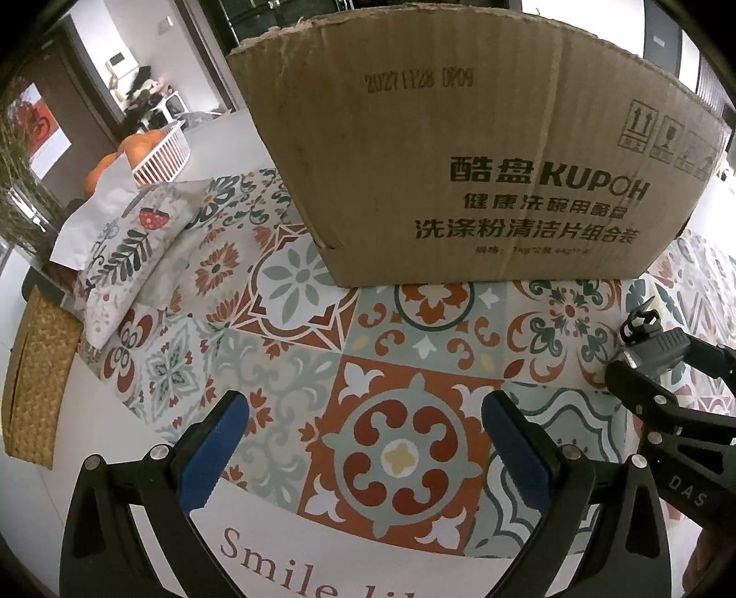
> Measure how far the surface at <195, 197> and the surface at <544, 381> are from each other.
They're about 35.8 centimeters apart.
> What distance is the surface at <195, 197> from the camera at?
I'd estimate 25.7 centimeters.
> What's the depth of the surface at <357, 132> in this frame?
8.1 centimeters.
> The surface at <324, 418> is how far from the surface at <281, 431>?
Roughly 2.8 centimeters.
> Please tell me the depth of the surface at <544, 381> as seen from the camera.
Approximately 13.2 centimeters.
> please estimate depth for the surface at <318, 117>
The surface at <318, 117> sits about 7.6 centimeters away.
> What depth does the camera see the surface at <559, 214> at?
The surface at <559, 214> sits about 10.3 centimeters away.
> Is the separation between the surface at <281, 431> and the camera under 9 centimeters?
no
